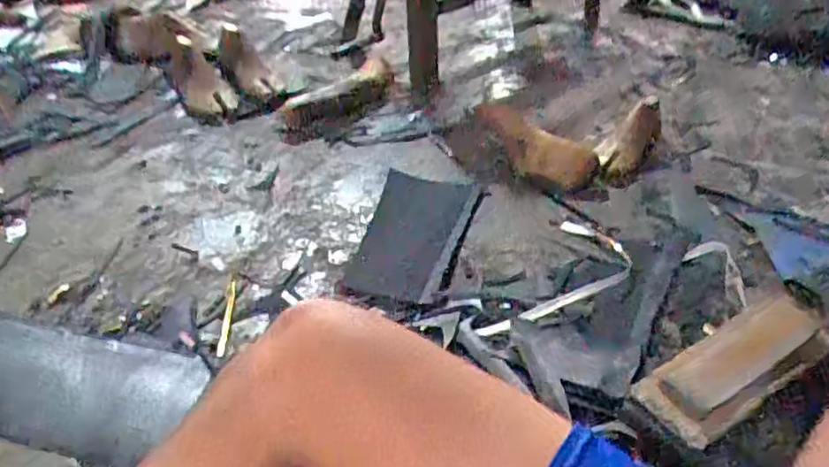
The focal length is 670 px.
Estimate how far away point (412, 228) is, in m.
0.951
